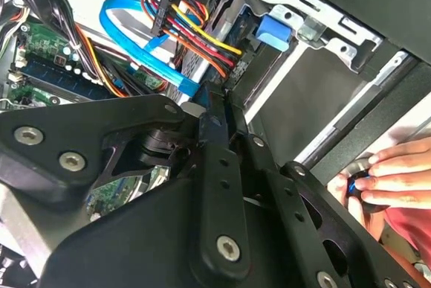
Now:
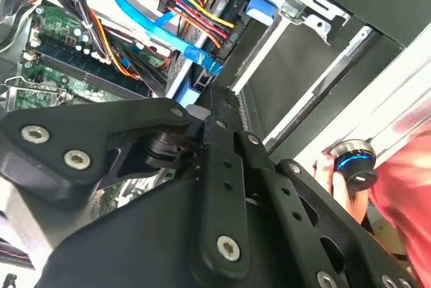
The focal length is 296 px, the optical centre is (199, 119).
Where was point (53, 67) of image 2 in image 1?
[42, 88]
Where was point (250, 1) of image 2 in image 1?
[260, 23]
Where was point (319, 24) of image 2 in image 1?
[343, 49]
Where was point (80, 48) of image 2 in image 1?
[70, 67]
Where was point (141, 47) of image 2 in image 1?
[136, 67]
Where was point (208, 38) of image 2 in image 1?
[210, 65]
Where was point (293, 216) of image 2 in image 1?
on the gripper
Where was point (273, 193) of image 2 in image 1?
on the gripper
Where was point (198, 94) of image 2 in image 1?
hidden
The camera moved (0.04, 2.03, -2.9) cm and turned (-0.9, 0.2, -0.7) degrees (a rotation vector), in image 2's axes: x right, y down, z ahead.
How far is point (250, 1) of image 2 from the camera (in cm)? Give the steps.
Same point in image 1: (260, 23)
Lens distortion: small
With the camera's turn undone = (260, 23) rotated by (0.9, -0.2, 0.7) degrees = (260, 19)
Parallax in y = 19 - 1 = 18 px
Pixels from centre = 19 - 119 = -100 px
Depth = (focal length × move down - pixels from centre × move ahead) / parallax = (296 × 2.03 - (-100) × (-2.9)) / 18 = (600.88 - 290) / 18 = 310.88 / 18 = 17.3 cm
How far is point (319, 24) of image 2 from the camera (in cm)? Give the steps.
Same point in image 1: (343, 49)
Lens distortion: small
With the camera's turn undone = (343, 49) rotated by (0.9, -0.2, 0.7) degrees = (343, 46)
Parallax in x = 343 - 319 = 24 px
Pixels from centre = 343 - 199 = 144 px
Depth = (focal length × move right - pixels from centre × move ahead) / parallax = (296 × 0.04 - 144 × (-2.9)) / 24 = (11.84 - (-417.6)) / 24 = 429.44 / 24 = 17.9 cm
